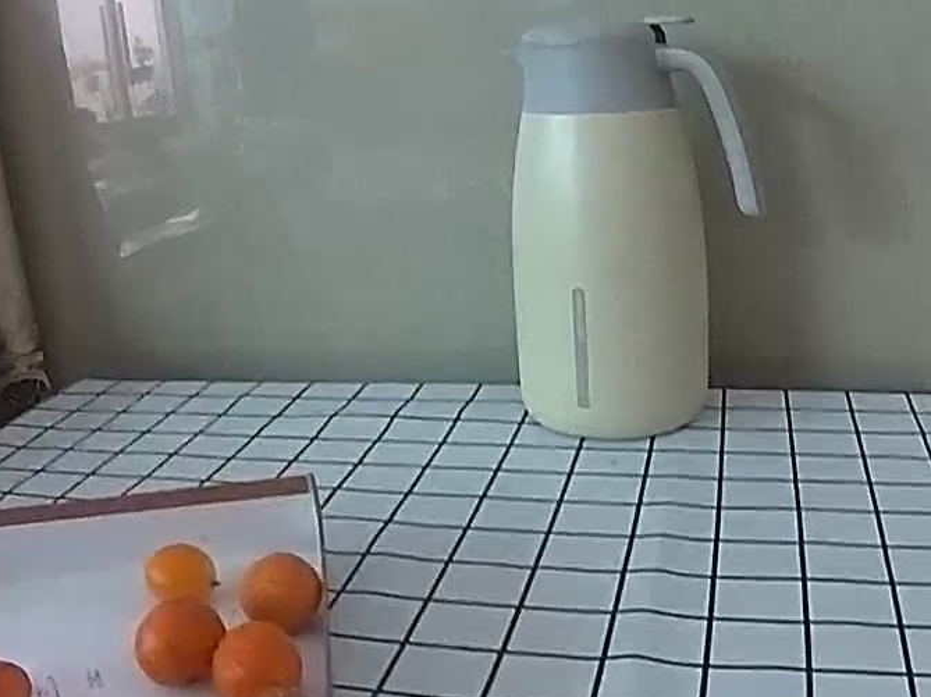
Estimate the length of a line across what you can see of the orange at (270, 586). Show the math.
Physical span: about 4.0 cm
Edges: (242, 576), (321, 604)
Apparent span = sqrt((321 - 242)^2 + (604 - 576)^2) = 84 px
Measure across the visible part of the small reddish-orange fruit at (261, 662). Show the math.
Physical span: about 3.9 cm
Edges: (210, 672), (299, 655)
Apparent span = sqrt((299 - 210)^2 + (672 - 655)^2) = 91 px
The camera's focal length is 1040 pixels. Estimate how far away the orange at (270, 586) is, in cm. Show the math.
Distance = focal length * physical span / apparent span = 1040 * 4.0 / 84 = 49.5 cm
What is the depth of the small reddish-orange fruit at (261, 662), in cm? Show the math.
Distance = focal length * physical span / apparent span = 1040 * 3.9 / 91 = 44.6 cm
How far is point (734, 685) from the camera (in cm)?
42.4
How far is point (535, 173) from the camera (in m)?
0.648
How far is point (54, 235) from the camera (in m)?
0.948
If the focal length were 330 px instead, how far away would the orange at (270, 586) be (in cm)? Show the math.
Distance = focal length * physical span / apparent span = 330 * 4.0 / 84 = 15.7 cm
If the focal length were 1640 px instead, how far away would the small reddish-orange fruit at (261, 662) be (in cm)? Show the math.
Distance = focal length * physical span / apparent span = 1640 * 3.9 / 91 = 70.3 cm
